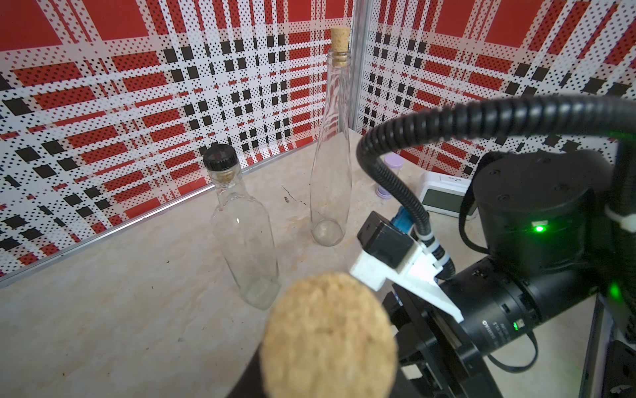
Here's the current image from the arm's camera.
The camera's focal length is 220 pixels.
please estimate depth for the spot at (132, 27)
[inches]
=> 14.6 inches
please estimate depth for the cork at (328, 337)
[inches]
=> 2.4 inches
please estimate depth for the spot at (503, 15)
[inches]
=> 17.2 inches
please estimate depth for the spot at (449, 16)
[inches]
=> 19.8 inches
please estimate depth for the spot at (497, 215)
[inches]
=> 5.8 inches
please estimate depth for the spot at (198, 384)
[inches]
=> 11.8 inches
